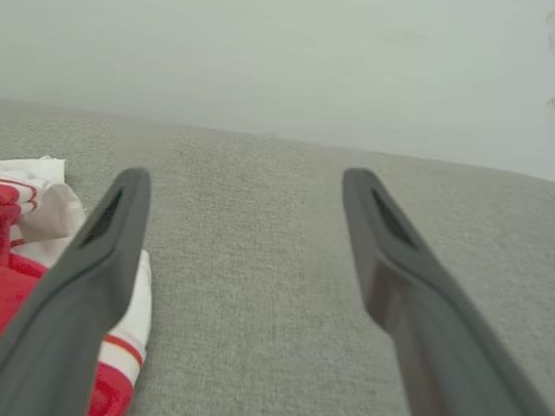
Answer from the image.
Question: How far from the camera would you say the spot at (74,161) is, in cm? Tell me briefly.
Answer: About 35.1 cm.

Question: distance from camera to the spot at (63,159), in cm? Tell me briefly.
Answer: 35.1 cm, roughly.

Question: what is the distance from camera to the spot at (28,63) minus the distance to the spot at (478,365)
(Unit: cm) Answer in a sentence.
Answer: The gap is 54.1 cm.

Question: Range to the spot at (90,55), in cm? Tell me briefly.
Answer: Maybe 60.3 cm.

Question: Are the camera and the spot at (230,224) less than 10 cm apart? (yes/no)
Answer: no

